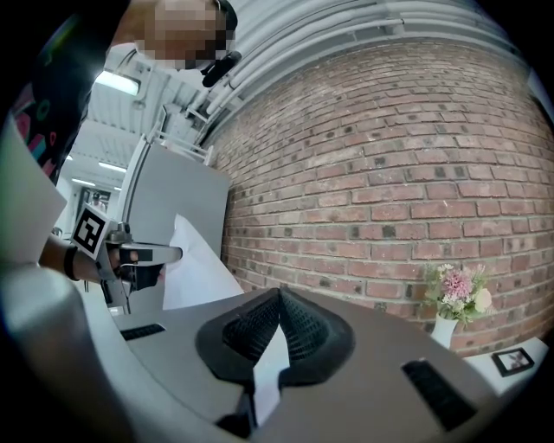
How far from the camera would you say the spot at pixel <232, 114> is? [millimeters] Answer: around 1341 mm
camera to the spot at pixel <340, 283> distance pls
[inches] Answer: around 15.6 in
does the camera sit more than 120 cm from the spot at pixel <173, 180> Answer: nope
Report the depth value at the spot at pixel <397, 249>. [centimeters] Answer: around 30.8 cm
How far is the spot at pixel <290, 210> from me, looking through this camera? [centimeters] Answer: around 57.1 cm
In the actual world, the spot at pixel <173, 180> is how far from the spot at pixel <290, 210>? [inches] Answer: around 23.6 in
